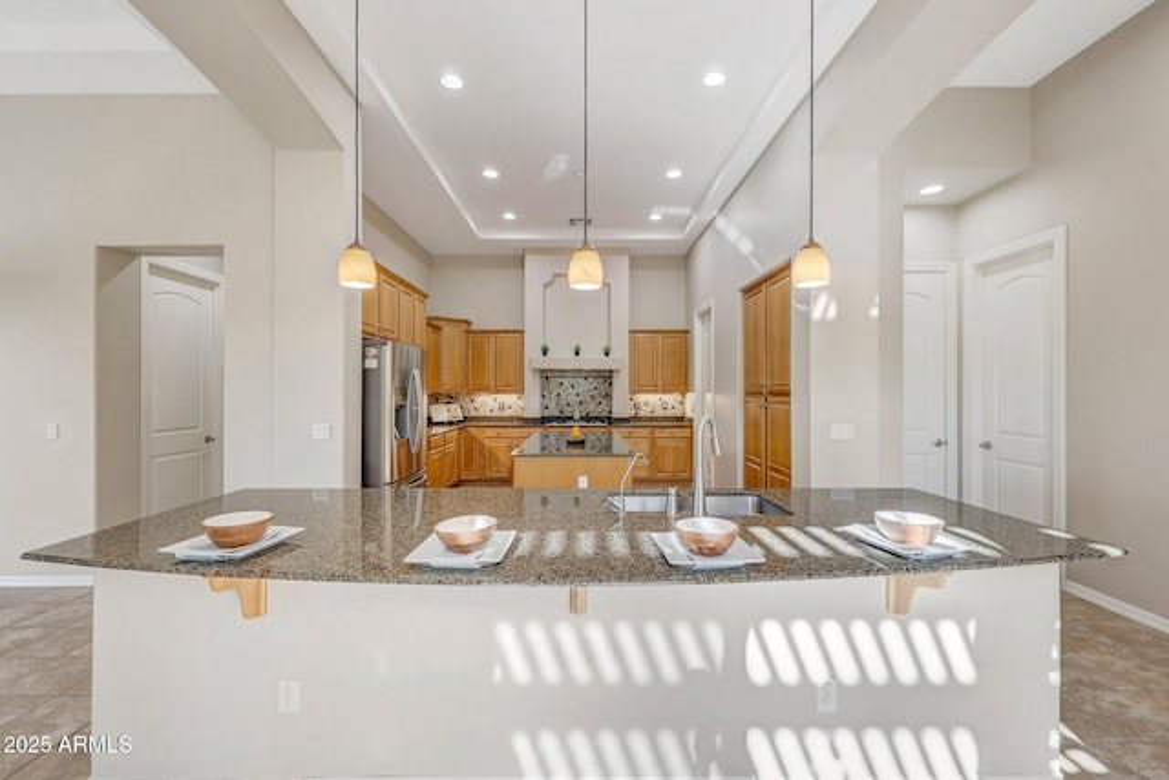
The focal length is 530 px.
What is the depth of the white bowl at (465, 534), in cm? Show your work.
Edges: (434, 534), (495, 529)
True size ≈ 16.2 cm
Size in pixels = √((495 - 434)² + (534 - 529)²) = 61 px
Depth = focal length · true size / size in pixels = 530 · 16.2 / 61 = 140.8 cm
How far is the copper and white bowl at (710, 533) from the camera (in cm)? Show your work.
Edges: (674, 532), (739, 532)
True size ≈ 16.8 cm
Size in pixels = 739 - 674 = 65 px
Depth = focal length · true size / size in pixels = 530 · 16.8 / 65 = 137.0 cm
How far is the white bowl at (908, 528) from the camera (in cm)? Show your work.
Edges: (873, 519), (943, 529)
True size ≈ 19.5 cm
Size in pixels = √((943 - 873)² + (529 - 519)²) = 71 px
Depth = focal length · true size / size in pixels = 530 · 19.5 / 71 = 145.6 cm
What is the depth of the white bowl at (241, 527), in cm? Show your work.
Edges: (202, 529), (273, 520)
True size ≈ 19.3 cm
Size in pixels = √((273 - 202)² + (529 - 520)²) = 72 px
Depth = focal length · true size / size in pixels = 530 · 19.3 / 72 = 142.1 cm
